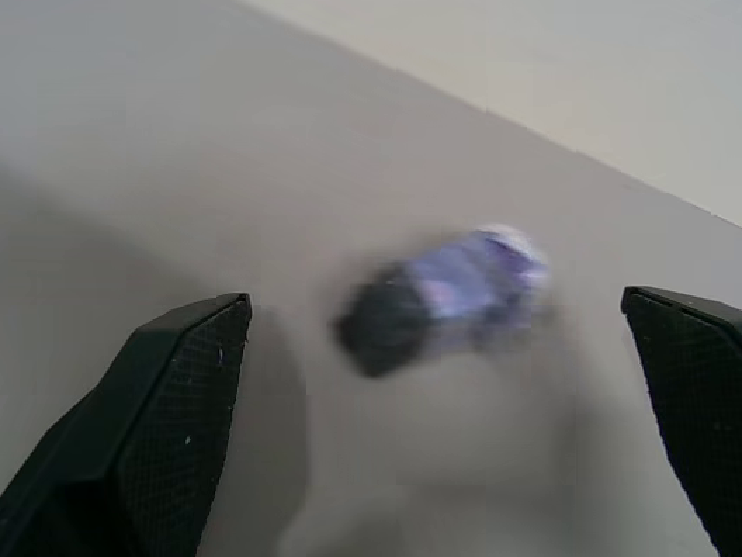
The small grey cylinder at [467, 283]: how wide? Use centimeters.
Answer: About 1.9 cm, judging by the image.
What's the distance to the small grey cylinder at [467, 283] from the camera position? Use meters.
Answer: The camera is 0.099 m from the small grey cylinder at [467, 283].
